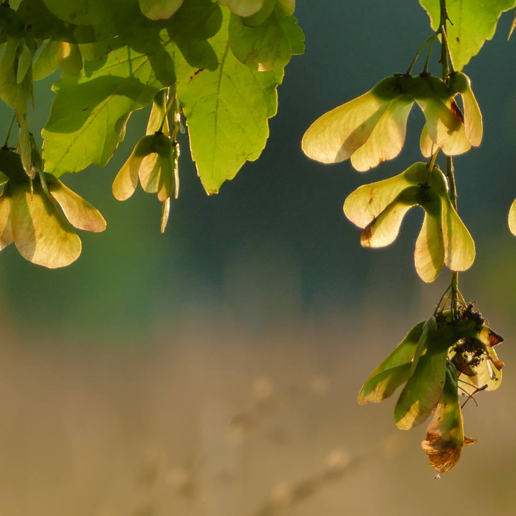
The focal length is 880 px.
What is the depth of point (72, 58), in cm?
24.2
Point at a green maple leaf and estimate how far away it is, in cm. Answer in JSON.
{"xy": [228, 113], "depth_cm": 28.8}
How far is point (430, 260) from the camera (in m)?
0.235
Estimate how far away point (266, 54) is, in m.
0.235
